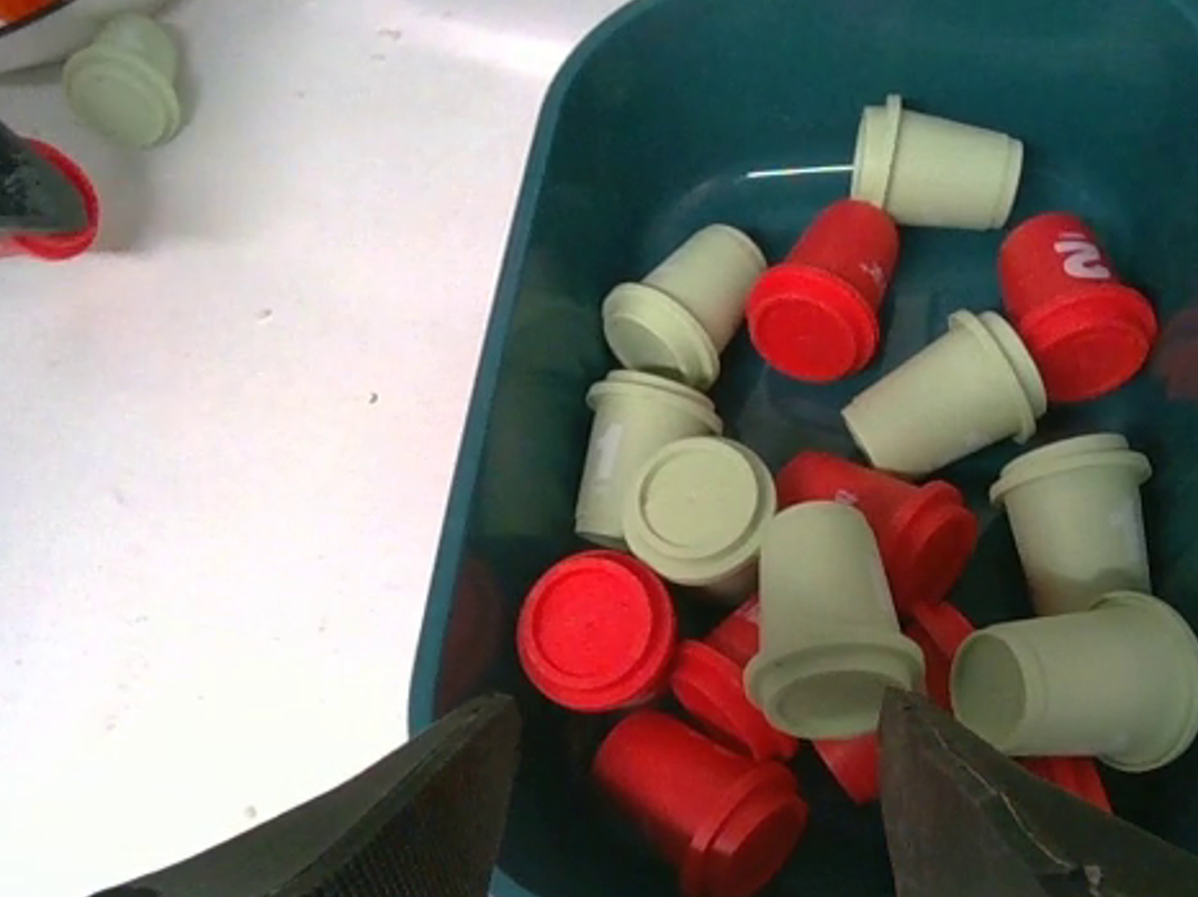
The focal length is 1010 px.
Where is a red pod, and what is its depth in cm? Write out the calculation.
Pixel: (726, 816)
Edge pixels: (645, 713), (769, 880)
Size in the image = sqrt((769 - 645)**2 + (880 - 713)**2) = 208 px
Physical size ~ 4.8 cm
Distance from the camera = focal length * physical size / size in the image = 1010 * 4.8 / 208 = 23.3 cm
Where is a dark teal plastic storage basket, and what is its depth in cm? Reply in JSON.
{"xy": [708, 106], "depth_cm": 28.9}
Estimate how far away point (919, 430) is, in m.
0.250
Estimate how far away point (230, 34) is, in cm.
38.7
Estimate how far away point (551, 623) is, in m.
0.230
